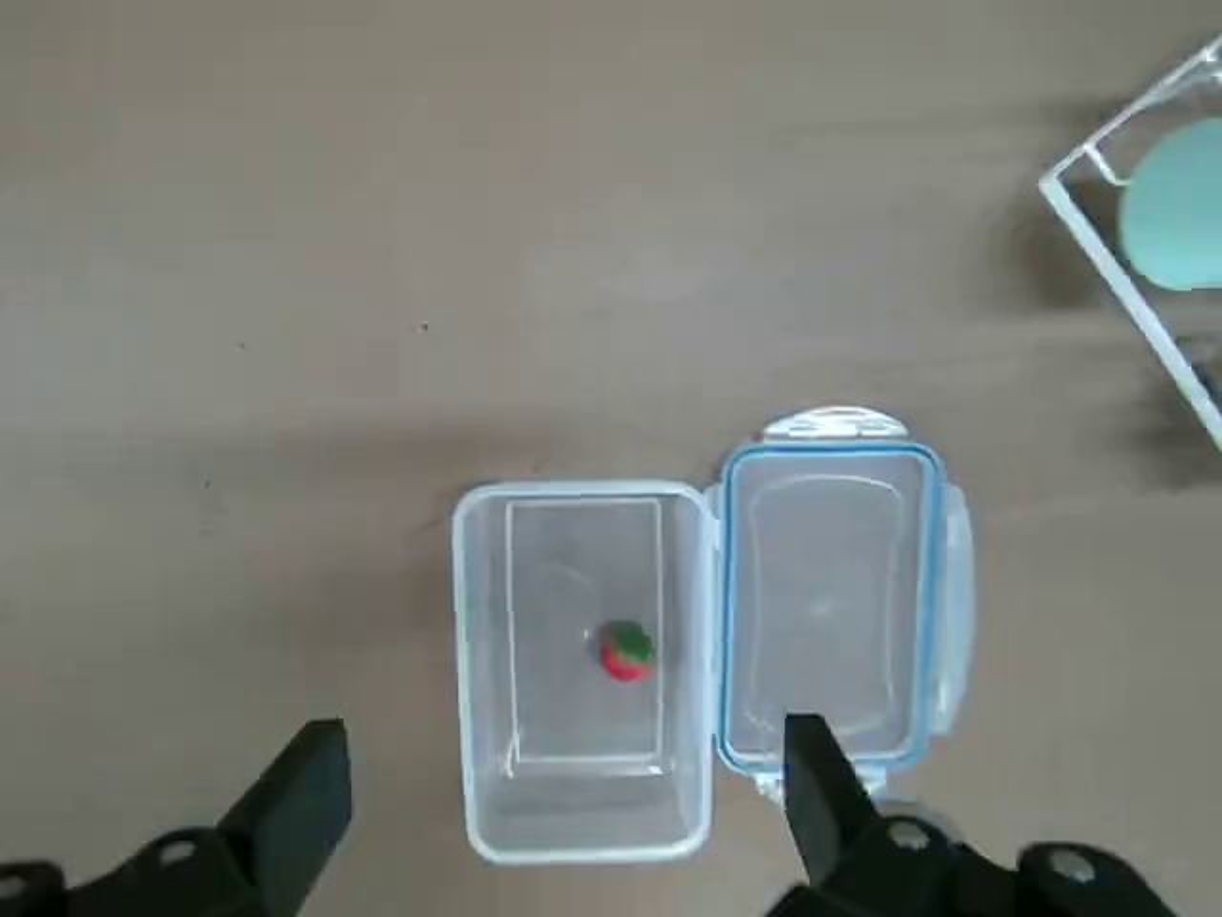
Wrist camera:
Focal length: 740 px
If image x increased to the left instead, would the x of the small red strawberry @ (625, 648) minus the x of the frosted lid @ (833, 524) be negative or positive?

Positive

Pulling the frosted lid @ (833, 524) to centre it in the picture: is the leading edge its left or right side?

Left

